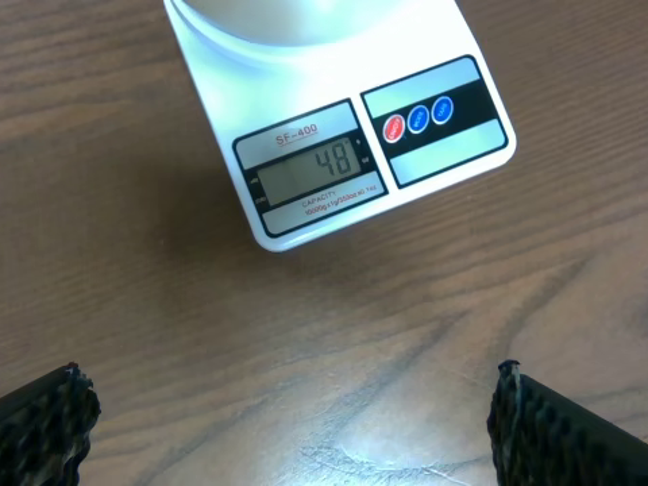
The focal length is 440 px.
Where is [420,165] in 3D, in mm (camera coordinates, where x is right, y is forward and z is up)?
(51, 238, 41)

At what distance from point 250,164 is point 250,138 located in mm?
14

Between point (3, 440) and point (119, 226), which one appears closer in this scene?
point (3, 440)

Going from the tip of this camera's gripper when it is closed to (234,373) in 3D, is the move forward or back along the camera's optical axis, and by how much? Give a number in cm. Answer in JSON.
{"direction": "forward", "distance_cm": 12.4}

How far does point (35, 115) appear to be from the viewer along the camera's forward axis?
9.10 inches

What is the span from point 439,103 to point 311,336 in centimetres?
14.3

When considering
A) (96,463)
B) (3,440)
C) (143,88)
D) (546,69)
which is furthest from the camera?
(546,69)

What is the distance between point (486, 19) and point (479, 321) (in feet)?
0.60

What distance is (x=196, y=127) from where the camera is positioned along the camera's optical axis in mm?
240

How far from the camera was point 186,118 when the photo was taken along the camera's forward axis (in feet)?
0.79

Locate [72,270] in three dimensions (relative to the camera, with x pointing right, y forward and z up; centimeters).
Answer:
(-13.1, 21.8, -1.4)

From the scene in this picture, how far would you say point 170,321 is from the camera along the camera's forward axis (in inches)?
8.66

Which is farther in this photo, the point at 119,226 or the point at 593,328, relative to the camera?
the point at 593,328

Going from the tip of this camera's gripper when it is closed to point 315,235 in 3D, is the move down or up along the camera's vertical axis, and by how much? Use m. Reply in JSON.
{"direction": "up", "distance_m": 0.038}

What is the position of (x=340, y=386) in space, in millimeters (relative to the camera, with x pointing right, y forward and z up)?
(8, 224, -73)

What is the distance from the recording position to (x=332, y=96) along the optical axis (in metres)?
0.23

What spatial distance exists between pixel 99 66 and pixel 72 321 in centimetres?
14.3

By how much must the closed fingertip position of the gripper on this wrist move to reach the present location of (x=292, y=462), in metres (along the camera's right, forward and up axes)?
(-0.008, 0.120, -0.074)

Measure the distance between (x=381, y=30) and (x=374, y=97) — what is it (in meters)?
0.03

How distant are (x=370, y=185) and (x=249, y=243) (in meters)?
0.07

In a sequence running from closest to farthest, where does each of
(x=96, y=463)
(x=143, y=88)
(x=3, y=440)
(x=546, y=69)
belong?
(x=3, y=440) < (x=96, y=463) < (x=143, y=88) < (x=546, y=69)

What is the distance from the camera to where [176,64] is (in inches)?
9.67

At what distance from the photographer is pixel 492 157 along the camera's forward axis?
246 mm

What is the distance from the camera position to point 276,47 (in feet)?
0.72

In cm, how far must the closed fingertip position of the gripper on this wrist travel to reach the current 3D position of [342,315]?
13.7

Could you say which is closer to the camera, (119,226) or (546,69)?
(119,226)

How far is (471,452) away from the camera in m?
0.23
